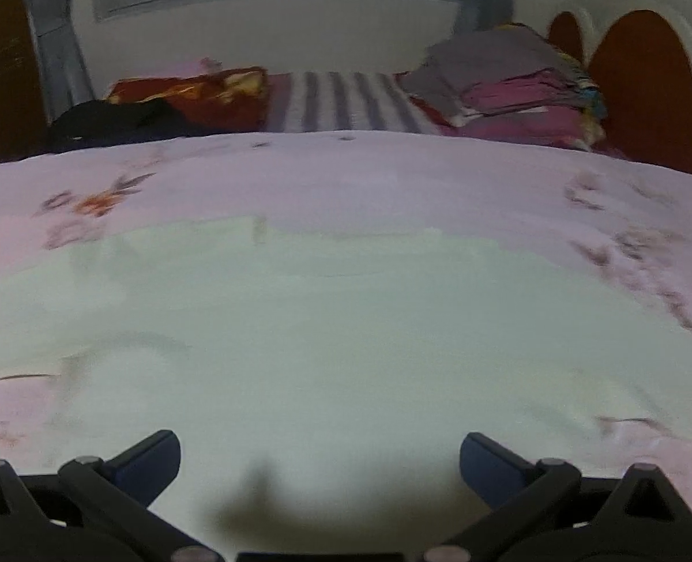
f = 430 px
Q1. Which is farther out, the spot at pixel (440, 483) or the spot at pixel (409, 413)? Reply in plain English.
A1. The spot at pixel (409, 413) is deeper.

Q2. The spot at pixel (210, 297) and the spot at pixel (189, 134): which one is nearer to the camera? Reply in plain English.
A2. Pretty sure it's the spot at pixel (210, 297).

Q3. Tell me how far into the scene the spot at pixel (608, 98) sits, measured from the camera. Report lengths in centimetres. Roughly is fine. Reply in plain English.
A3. Close to 130 cm.

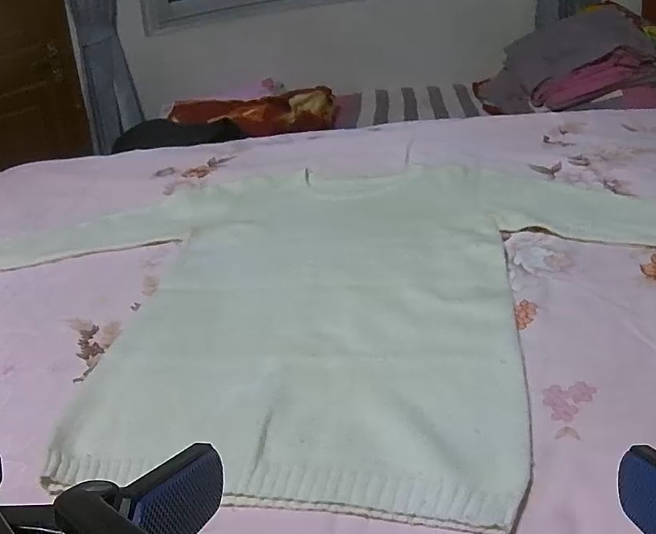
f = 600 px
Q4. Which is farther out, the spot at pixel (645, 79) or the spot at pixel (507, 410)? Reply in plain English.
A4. The spot at pixel (645, 79) is deeper.

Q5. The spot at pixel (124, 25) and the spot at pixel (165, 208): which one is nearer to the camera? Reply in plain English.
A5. Pretty sure it's the spot at pixel (165, 208).

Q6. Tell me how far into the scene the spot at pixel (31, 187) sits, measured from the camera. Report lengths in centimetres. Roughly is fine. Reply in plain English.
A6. Close to 105 cm.

